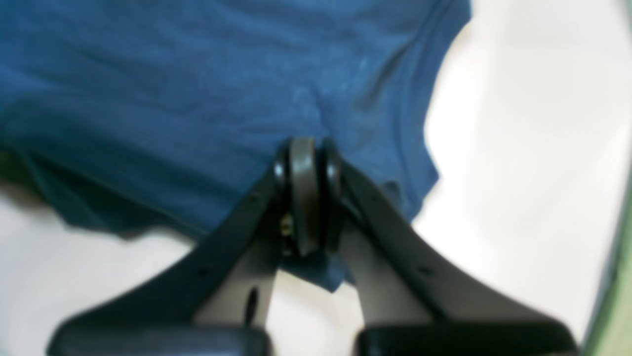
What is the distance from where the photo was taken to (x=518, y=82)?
222 millimetres

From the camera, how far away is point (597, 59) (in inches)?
9.29

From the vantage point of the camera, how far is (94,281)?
0.552ft

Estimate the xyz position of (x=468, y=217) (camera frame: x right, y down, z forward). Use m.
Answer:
(0.117, 0.030, 0.209)

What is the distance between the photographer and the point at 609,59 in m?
0.238

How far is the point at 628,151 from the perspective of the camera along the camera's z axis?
9.18 inches

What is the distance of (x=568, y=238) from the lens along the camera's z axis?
0.718 ft

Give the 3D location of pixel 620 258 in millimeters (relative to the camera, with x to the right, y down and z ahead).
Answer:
(256, 68, 222)

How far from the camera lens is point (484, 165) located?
21.3 cm

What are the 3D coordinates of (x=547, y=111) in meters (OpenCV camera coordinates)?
(0.193, -0.055, 0.224)

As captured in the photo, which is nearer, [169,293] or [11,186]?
[169,293]

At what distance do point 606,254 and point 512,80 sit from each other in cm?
16.6

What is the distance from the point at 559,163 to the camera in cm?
22.2

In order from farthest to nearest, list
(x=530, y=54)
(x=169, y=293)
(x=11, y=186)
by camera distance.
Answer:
(x=530, y=54) > (x=11, y=186) > (x=169, y=293)

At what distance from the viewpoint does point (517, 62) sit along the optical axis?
22.3cm

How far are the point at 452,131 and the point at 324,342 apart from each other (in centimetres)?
18.4

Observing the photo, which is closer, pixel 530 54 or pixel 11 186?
pixel 11 186

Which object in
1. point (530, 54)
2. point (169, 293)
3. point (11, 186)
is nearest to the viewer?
point (169, 293)

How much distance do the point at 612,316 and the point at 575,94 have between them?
18.7 centimetres

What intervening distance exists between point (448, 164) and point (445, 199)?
0.026 meters

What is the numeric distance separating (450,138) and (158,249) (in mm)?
223

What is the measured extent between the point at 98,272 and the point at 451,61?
292 mm

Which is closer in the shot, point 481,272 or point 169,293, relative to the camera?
point 169,293
